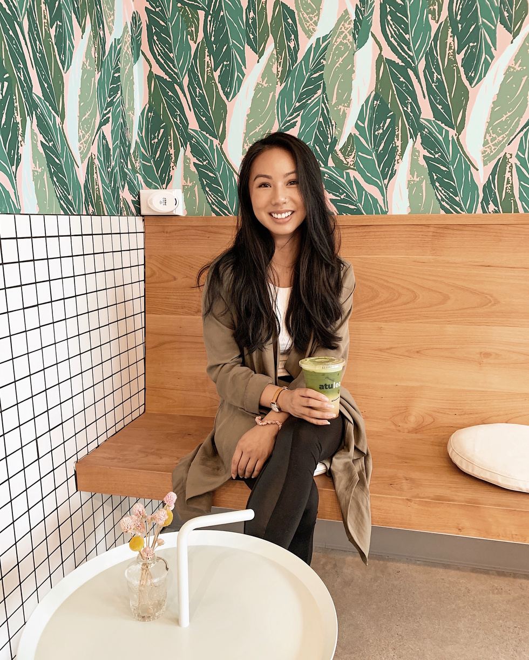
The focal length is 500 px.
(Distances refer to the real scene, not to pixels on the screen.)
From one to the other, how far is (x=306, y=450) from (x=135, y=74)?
5.00ft

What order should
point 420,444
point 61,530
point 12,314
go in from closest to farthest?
point 12,314
point 61,530
point 420,444

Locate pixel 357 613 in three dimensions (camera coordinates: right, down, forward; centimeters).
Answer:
(29, 90, 158)

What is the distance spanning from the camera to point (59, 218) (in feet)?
4.68

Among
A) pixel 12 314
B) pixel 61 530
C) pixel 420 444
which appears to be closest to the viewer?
pixel 12 314

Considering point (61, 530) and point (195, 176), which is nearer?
point (61, 530)

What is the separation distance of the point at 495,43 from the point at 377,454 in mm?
1413

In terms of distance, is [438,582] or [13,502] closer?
[13,502]

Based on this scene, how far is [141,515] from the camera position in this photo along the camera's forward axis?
0.87m

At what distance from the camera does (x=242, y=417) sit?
1514 mm

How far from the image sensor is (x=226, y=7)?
1789 millimetres

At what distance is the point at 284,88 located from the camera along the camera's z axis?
5.94ft

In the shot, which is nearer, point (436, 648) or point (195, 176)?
point (436, 648)

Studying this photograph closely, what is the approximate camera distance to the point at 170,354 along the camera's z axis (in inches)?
78.8

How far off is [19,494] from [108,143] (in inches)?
45.8

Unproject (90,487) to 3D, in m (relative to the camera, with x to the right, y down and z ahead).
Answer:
(-0.55, 0.50, 1.58)

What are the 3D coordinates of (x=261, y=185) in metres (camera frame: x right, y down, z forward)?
(-0.01, -0.44, 1.50)

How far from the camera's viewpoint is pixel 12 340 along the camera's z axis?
125cm

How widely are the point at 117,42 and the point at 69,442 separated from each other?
4.52ft

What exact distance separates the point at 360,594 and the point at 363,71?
1.79 m

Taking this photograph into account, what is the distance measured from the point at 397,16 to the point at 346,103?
1.02ft

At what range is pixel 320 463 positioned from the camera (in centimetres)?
145

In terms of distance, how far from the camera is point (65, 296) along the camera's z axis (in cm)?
147
